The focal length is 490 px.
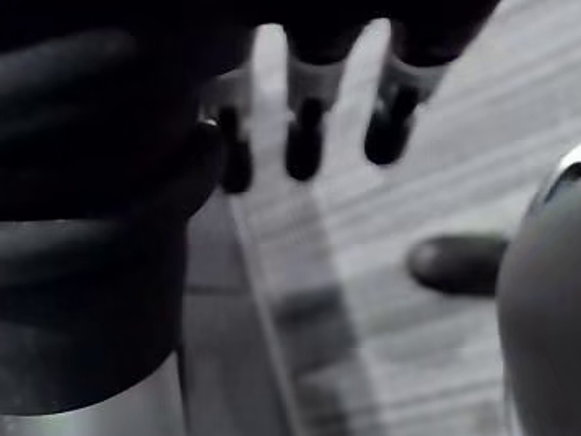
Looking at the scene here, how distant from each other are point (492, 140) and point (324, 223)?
20.5 centimetres

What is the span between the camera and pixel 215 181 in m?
0.073

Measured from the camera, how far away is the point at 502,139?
52.9 centimetres

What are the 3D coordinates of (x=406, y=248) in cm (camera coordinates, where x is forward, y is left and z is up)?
(55.9, -13.1, -3.3)

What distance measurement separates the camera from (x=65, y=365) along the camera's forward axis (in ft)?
0.202

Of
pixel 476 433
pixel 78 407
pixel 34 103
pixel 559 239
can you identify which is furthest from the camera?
pixel 476 433

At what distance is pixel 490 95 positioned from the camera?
535mm

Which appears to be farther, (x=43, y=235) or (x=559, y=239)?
(x=559, y=239)

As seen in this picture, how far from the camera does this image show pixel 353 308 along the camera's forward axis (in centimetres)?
57.8

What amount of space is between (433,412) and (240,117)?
492 millimetres

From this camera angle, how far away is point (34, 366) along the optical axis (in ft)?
0.198

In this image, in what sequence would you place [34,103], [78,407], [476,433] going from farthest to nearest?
[476,433] → [78,407] → [34,103]

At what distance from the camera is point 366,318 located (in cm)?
57.0

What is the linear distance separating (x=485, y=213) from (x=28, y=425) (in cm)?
52.6

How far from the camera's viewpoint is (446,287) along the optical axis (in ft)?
1.775

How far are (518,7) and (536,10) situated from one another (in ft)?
0.059

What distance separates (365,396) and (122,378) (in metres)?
0.541

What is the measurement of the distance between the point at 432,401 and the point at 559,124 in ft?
1.049

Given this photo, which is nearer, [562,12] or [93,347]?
[93,347]

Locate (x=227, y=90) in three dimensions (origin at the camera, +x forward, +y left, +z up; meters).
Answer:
(0.130, 0.017, 0.034)

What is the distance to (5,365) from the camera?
0.060m

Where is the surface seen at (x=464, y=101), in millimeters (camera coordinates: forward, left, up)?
(544, -189, 127)

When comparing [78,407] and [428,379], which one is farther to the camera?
[428,379]
